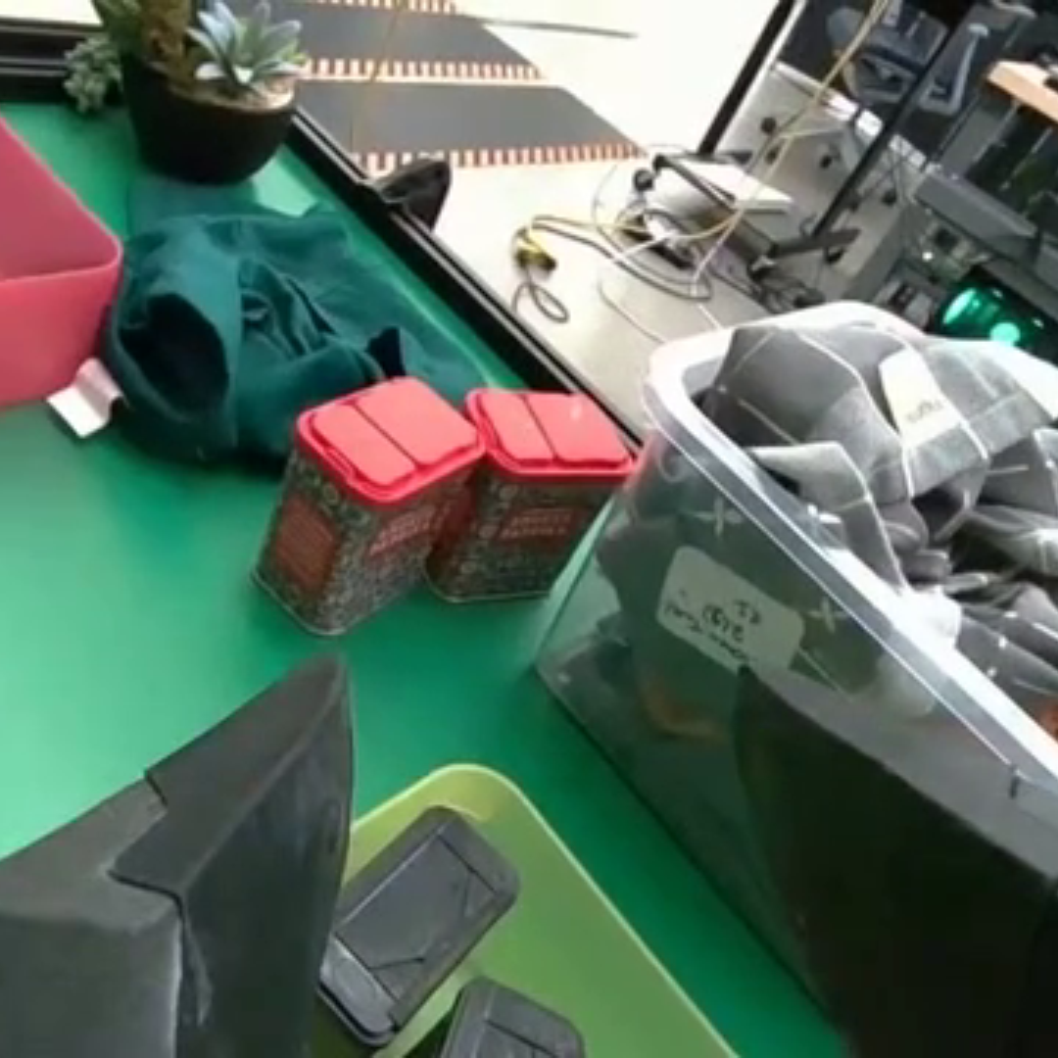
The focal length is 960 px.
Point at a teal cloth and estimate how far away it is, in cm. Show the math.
Pixel: (312, 339)
Edge pixels: (113, 313), (473, 369)
Span in pixels = √((473 − 113)² + (369 − 313)²) = 364 px
Physical span ≈ 16.7 cm
Depth = focal length × physical span / span in pixels = 960 × 16.7 / 364 = 44.0 cm
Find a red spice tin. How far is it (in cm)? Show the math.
Pixel: (389, 451)
Edge pixels: (298, 619), (416, 383)
Span in pixels = √((416 − 298)² + (619 − 383)²) = 264 px
Physical span ≈ 10.2 cm
Depth = focal length × physical span / span in pixels = 960 × 10.2 / 264 = 37.1 cm
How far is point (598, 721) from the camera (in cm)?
38.1
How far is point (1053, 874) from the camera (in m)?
0.059
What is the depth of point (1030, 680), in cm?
27.2
